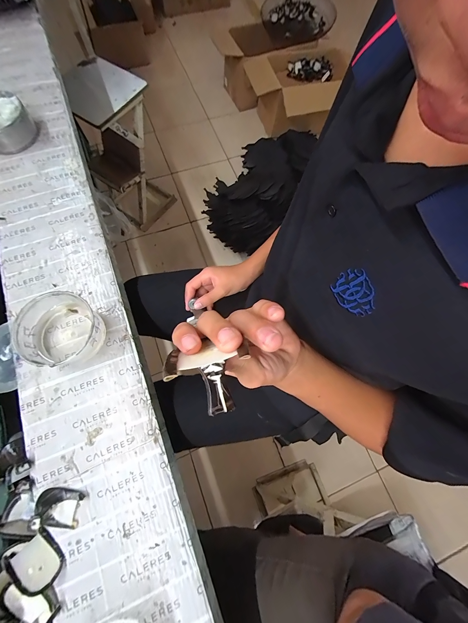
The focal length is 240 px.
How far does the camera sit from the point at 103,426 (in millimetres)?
392

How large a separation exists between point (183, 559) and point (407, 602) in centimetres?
37.7

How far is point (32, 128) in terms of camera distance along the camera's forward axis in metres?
0.537

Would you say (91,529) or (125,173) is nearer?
(91,529)

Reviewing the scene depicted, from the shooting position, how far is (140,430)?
392 mm

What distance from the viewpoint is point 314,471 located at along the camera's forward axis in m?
1.159

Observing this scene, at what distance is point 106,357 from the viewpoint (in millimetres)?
424

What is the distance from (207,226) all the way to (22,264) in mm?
1056

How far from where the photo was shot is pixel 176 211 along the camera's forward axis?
1.555 m

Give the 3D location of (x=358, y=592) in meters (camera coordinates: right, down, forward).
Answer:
(0.192, 0.432, 0.371)

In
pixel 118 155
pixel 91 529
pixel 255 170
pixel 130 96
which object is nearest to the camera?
pixel 91 529

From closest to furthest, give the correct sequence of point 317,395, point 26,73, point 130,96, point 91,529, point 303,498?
point 317,395, point 91,529, point 26,73, point 130,96, point 303,498

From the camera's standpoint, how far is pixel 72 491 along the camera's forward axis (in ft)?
1.190

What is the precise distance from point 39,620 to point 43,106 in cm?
98.0

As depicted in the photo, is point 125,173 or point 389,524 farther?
point 125,173

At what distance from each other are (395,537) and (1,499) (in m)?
0.775

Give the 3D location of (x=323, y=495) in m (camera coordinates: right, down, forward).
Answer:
(0.420, 0.864, 1.134)

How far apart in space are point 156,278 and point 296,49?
216.9 cm

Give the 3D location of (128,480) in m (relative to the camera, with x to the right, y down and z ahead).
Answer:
(-0.162, 0.261, 0.372)

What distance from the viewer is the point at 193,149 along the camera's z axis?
1.720 meters

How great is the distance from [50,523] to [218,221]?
1.335 m

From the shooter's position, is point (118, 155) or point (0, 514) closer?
point (0, 514)

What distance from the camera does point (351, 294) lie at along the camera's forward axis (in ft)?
0.711
